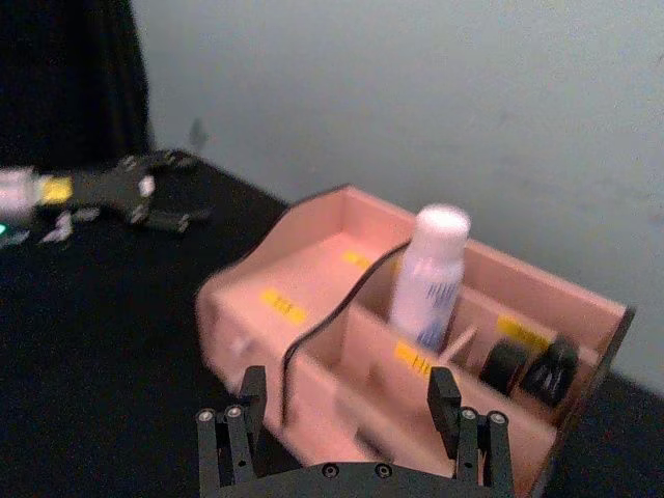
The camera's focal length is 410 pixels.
Is the bottle at (x=431, y=275) at less than 50 cm from the camera? (Y/N)

Y

which of the surface at (x=498, y=196) and the surface at (x=301, y=197) does the camera see from farther away

The surface at (x=301, y=197)

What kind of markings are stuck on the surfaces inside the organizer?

Small yellow labels

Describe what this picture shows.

A blurry view past a dark gripper shows a pink compartmented box holding a white bottle and some small black objects on a dark surface, with another robotic gripper at the left and a pale wall behind.

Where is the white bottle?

The white bottle is standing in a compartment of the pink box.

Is the surface at (x=467, y=188) or is the surface at (x=177, y=126) the farther one from the camera?

The surface at (x=177, y=126)

